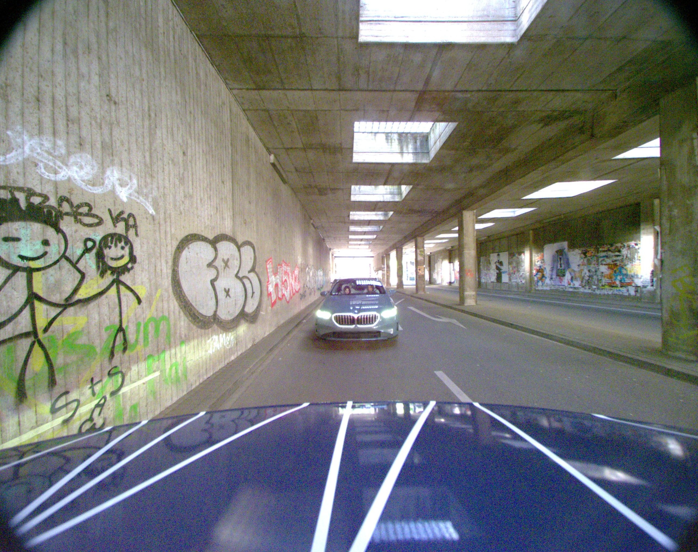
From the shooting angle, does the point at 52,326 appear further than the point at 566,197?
No

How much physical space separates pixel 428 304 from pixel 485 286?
557 inches

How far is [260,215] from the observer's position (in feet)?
19.7

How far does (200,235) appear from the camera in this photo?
354cm

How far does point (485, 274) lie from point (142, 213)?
1036 inches

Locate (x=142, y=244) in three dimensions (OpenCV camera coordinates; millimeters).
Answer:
(-2185, -365, 2580)

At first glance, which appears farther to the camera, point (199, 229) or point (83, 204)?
point (199, 229)

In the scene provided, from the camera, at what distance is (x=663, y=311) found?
3847mm

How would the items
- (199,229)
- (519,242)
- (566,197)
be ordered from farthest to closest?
(519,242) → (566,197) → (199,229)

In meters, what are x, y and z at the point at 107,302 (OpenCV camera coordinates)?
(-2.16, 0.21, 2.18)

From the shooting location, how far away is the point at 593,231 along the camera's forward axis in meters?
13.2

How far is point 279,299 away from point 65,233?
5725 millimetres

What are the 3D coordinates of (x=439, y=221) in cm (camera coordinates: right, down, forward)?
(479, -309, 1316)

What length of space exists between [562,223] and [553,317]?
982 cm

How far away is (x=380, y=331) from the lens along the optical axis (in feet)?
16.3

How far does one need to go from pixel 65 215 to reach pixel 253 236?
3.73m

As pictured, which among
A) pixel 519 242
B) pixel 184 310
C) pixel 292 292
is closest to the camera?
pixel 184 310

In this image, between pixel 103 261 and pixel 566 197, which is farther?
pixel 566 197

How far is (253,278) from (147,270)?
9.34 feet

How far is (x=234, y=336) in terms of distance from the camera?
14.7ft

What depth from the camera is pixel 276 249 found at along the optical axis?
7.45m

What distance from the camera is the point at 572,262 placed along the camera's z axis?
1460 centimetres

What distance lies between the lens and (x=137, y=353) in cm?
247
